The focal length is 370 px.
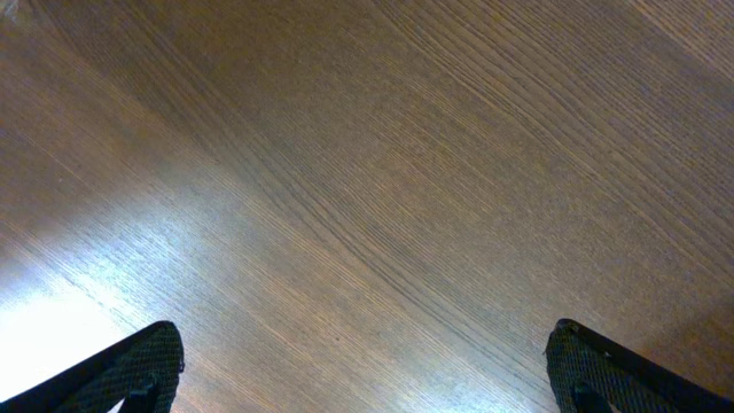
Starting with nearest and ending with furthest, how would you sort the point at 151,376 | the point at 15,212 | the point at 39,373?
the point at 151,376 < the point at 15,212 < the point at 39,373

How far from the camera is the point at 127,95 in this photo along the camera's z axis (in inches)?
12.55

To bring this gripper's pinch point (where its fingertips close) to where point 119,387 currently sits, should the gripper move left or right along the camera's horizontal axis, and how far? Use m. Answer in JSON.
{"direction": "left", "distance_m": 0.048}

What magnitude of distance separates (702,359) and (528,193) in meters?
0.19

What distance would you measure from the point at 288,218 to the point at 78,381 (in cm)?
25.8

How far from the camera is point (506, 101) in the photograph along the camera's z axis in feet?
0.91

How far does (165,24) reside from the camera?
0.30 metres

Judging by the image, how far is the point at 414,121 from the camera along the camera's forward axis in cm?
28.8

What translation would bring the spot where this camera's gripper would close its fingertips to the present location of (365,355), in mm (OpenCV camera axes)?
(-3, 99, 240)

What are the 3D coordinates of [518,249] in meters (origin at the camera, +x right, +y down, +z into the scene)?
(0.119, 0.033, 0.296)

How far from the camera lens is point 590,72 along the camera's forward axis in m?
0.26

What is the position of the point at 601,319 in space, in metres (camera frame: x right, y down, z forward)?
(0.187, 0.090, 0.298)

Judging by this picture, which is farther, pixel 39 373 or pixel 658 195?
pixel 39 373

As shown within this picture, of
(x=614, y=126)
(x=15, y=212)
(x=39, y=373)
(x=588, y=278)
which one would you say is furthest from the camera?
(x=39, y=373)

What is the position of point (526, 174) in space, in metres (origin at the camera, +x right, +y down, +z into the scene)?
(0.121, -0.025, 0.284)

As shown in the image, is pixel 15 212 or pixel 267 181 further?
pixel 15 212

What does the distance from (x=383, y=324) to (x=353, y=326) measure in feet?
0.09

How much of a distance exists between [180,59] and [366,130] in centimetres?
16.6

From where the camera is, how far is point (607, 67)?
0.26 metres

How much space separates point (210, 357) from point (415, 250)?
0.23 meters

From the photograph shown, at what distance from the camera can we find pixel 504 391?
32.2 cm

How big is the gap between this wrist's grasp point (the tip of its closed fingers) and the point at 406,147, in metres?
0.22

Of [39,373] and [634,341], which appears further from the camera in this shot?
[39,373]

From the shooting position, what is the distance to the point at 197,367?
365 mm

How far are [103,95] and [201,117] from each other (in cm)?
9.3

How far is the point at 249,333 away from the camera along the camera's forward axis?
0.35 m

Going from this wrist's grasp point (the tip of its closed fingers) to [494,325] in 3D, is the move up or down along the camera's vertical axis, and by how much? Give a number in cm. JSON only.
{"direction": "down", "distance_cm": 6.5}
